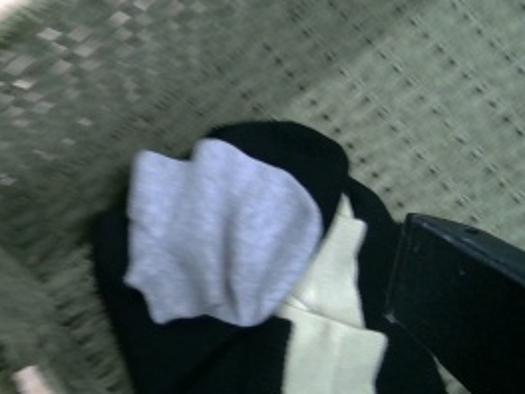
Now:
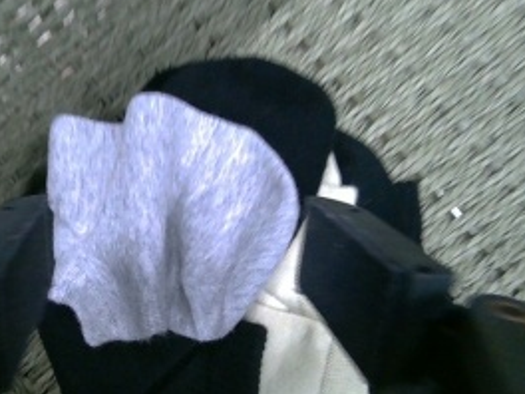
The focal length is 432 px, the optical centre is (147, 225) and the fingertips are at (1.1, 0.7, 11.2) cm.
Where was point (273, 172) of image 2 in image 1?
[303, 202]
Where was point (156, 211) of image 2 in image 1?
[217, 221]
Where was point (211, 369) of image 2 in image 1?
[250, 347]
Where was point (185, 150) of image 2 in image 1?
[236, 182]
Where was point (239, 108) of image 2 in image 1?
[278, 156]
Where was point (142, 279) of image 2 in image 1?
[206, 268]
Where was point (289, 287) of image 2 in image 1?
[309, 294]
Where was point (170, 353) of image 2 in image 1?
[216, 333]
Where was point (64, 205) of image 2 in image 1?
[144, 215]
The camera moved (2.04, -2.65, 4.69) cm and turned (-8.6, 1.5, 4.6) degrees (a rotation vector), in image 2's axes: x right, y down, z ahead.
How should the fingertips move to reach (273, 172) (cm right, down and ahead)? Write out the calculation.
In image 1: (303, 202)
Lens distortion: small
With the camera's turn undone = (303, 202) rotated by (8.6, -1.5, -4.6) degrees = (289, 124)
Shift in y = 124 − 172 = -48 px
Pixels from centre = 124 − 225 = -101 px
Depth = (focal length × move down − pixels from centre × move ahead) / shift = (432 × (-2.65) − (-101) × 4.69) / (-48) = (-1144.8 − (-473.69)) / (-48) = -671.11 / (-48) = 14.0 cm
Right of the camera = (x − centre x) × depth / focal length = (273 − 147) × 14.0 / 432 = 4.1 cm
Down from the camera = (y − centre y) × depth / focal length = (172 − 225) × 14.0 / 432 = -1.7 cm
Offset = (right, down, depth) − fingertips = (4.1, -1.7, 14.0) − (1.1, 0.7, 11.2) = (3.0, -2.4, 2.8) cm
Is that point where the fingertips would close? no
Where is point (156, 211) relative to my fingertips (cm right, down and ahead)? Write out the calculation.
In image 1: (217, 221)
Lens distortion: small
With the camera's turn undone = (217, 221) rotated by (8.6, -1.5, -4.6) degrees = (203, 151)
Shift in y = 151 − 211 = -60 px
Pixels from centre = 151 − 225 = -74 px
Depth = (focal length × move down − pixels from centre × move ahead) / shift = (432 × (-2.65) − (-74) × 4.69) / (-60) = (-1144.8 − (-347.06)) / (-60) = -797.74 / (-60) = 13.3 cm
Right of the camera = (x − centre x) × depth / focal length = (156 − 147) × 13.3 / 432 = 0.3 cm
Down from the camera = (y − centre y) × depth / focal length = (211 − 225) × 13.3 / 432 = -0.4 cm
Offset = (right, down, depth) − fingertips = (0.3, -0.4, 13.3) − (1.1, 0.7, 11.2) = (-0.8, -1.1, 2.1) cm
Is that point where the fingertips would close? no
